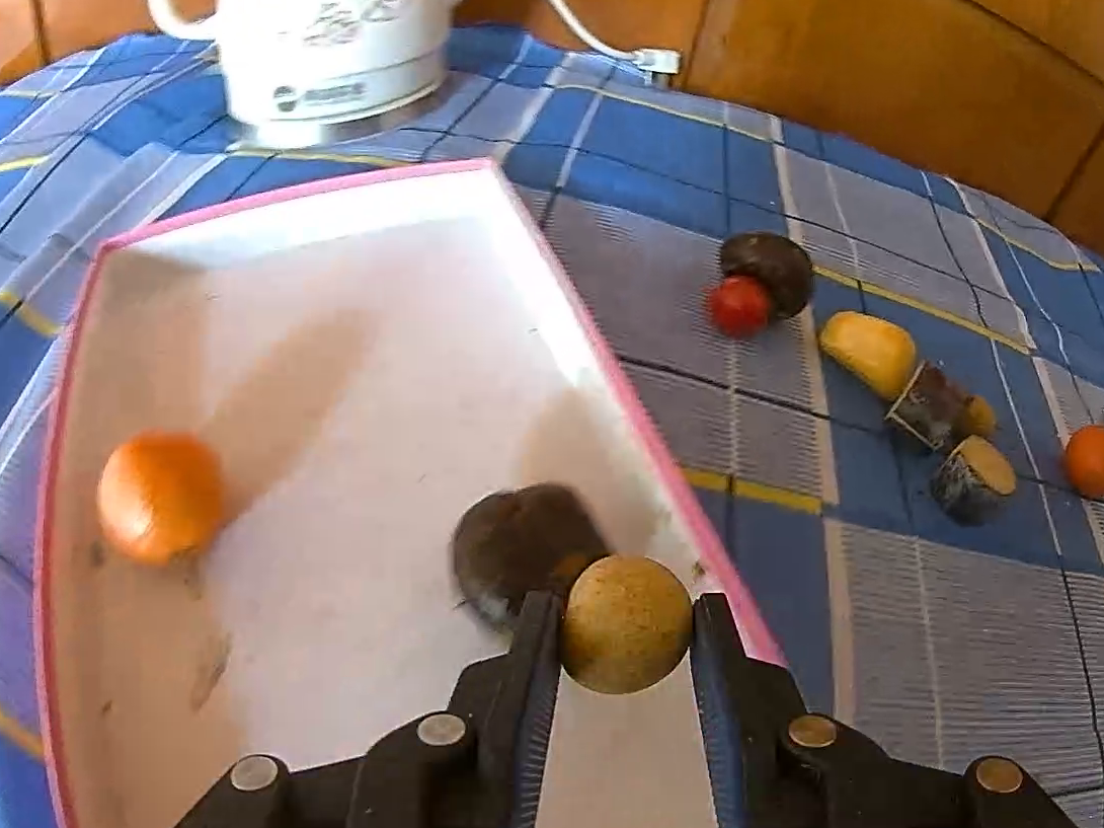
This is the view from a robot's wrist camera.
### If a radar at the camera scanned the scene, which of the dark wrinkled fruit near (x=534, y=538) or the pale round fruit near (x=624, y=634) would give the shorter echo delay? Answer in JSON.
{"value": "the pale round fruit"}

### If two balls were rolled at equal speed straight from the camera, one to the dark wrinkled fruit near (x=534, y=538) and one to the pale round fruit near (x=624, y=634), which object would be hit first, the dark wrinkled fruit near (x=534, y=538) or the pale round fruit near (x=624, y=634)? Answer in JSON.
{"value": "the pale round fruit"}

